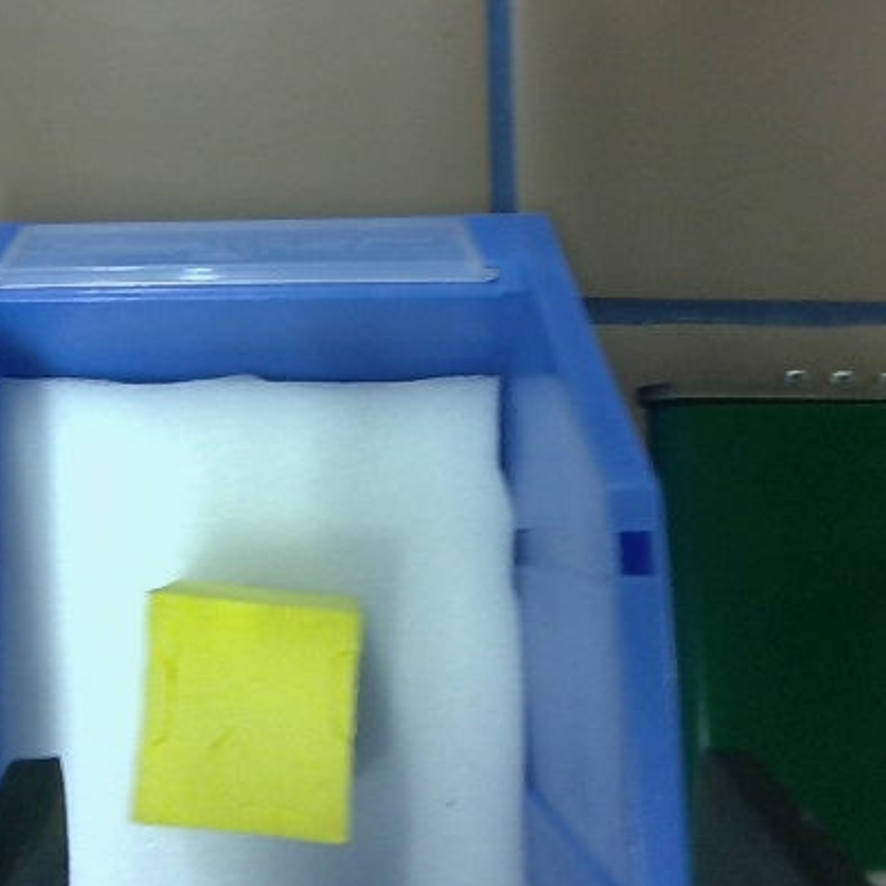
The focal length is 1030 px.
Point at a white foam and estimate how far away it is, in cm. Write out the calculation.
Pixel: (354, 487)
Edge pixels: (1, 659), (520, 659)
Apparent size = 520 - 1 = 519 px
Real size ≈ 15.8 cm
Depth = focal length × real size / apparent size = 1030 × 15.8 / 519 = 31.4 cm
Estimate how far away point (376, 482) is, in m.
0.312
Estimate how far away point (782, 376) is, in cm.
32.6
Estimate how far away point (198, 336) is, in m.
0.301
